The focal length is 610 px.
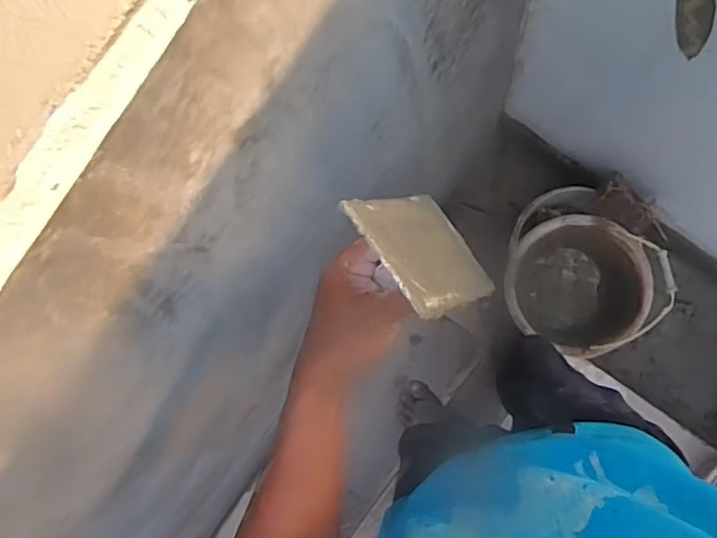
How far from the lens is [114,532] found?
784 millimetres

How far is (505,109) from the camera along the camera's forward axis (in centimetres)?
153.0

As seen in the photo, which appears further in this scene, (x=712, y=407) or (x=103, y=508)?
(x=712, y=407)

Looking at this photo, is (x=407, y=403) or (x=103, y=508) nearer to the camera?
(x=103, y=508)

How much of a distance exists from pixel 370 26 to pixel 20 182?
33.8 cm

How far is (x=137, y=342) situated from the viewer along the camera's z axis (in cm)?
49.4

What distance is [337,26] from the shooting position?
0.459 meters

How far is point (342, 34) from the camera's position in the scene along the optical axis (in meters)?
0.477

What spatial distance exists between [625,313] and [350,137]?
2.643 feet

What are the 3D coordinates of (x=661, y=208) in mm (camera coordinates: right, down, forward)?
(774, -156, 1503)

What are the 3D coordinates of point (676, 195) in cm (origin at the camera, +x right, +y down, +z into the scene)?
(78.5, -18.2, 145.1)

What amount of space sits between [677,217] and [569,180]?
0.938ft

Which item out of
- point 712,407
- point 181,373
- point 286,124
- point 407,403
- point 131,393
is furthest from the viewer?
point 712,407

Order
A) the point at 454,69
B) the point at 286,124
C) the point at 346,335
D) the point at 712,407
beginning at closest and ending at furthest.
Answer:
the point at 346,335 → the point at 286,124 → the point at 454,69 → the point at 712,407

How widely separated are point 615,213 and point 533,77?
15.82 inches

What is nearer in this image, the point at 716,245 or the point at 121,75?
the point at 121,75

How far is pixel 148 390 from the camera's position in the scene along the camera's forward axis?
22.73 inches

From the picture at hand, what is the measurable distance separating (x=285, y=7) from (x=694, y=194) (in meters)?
1.354

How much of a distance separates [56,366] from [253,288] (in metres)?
0.268

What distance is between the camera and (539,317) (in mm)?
1325

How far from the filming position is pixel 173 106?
0.346 metres

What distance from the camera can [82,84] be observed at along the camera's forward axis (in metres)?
0.248

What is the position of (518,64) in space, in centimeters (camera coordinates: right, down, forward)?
(33.6, -42.7, 125.0)
